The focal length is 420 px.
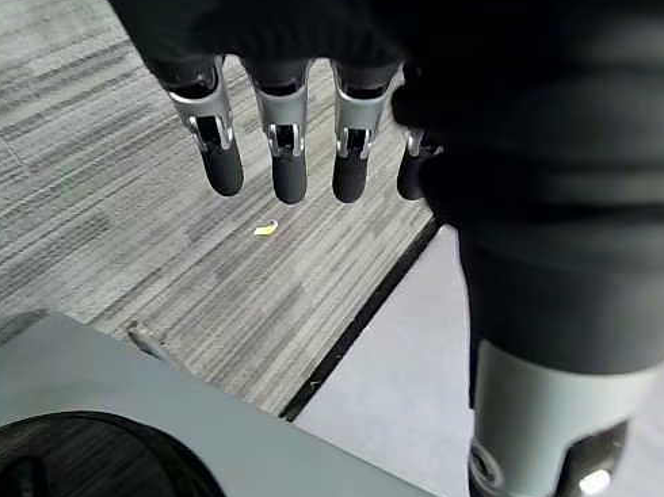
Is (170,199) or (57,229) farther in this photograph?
(170,199)

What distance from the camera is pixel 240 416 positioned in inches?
12.56

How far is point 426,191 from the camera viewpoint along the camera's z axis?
70mm

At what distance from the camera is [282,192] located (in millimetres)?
198

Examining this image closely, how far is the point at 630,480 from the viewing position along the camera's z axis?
0.649 metres

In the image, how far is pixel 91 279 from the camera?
0.652 metres

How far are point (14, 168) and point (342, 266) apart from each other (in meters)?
0.710

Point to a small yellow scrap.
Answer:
(263, 225)

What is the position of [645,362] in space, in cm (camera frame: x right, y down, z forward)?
(4.7, 1.7, 6.2)

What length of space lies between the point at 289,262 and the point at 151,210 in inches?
12.99

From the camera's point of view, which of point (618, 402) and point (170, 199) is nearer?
point (618, 402)

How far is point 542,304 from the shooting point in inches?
2.39

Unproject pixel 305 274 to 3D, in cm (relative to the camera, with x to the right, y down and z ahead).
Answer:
(-6.4, 6.4, 100.8)

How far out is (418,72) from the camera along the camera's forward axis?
0.202ft

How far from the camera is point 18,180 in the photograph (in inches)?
22.84

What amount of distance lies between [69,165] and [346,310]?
712 mm

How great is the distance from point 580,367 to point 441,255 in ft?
4.079

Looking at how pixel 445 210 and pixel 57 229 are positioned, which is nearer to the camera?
pixel 445 210
